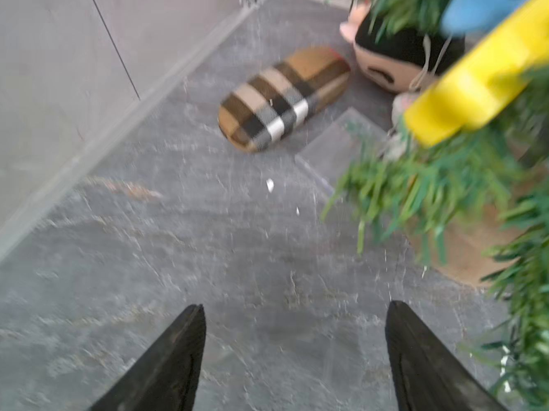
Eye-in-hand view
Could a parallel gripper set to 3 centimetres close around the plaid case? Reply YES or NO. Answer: NO
